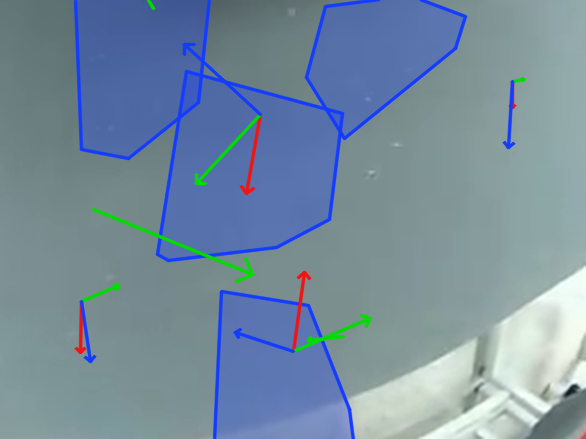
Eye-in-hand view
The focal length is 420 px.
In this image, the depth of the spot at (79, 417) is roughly 247 millimetres.
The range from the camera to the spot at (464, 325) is 350 millimetres.
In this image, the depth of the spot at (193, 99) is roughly 206 millimetres.
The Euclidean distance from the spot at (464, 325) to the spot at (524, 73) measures 219 millimetres.
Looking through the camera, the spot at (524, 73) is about 288 millimetres away.
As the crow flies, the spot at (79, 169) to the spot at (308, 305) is 163 millimetres.
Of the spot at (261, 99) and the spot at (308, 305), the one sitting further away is the spot at (308, 305).
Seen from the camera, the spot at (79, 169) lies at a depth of 197 millimetres.
